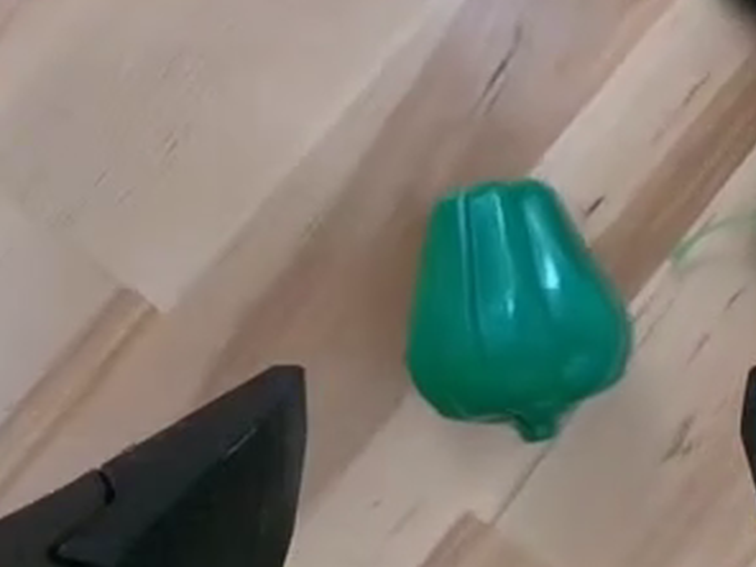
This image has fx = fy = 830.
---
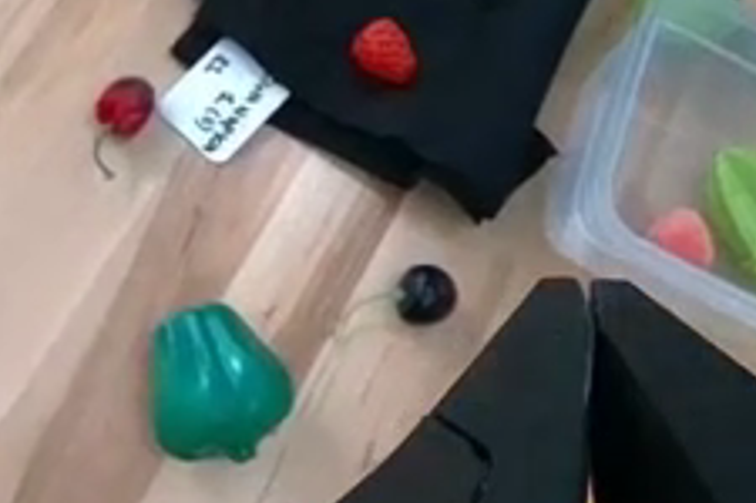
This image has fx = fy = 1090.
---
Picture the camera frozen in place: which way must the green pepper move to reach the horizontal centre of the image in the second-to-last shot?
left
